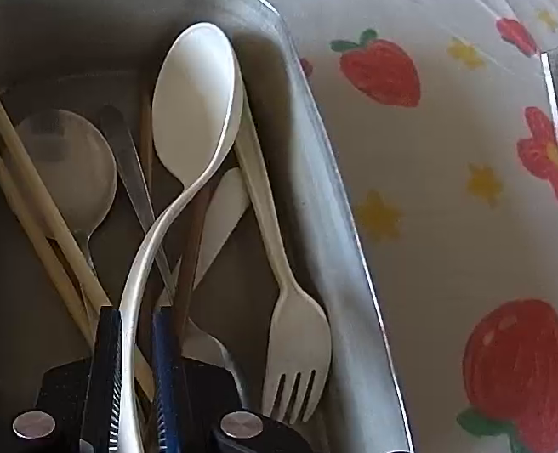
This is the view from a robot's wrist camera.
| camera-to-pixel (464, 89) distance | 0.284 m. |
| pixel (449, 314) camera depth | 0.218 m. |
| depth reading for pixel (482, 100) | 0.285 m. |
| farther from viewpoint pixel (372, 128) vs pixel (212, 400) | Pixel (372, 128). |
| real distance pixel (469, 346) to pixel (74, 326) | 0.163 m. |
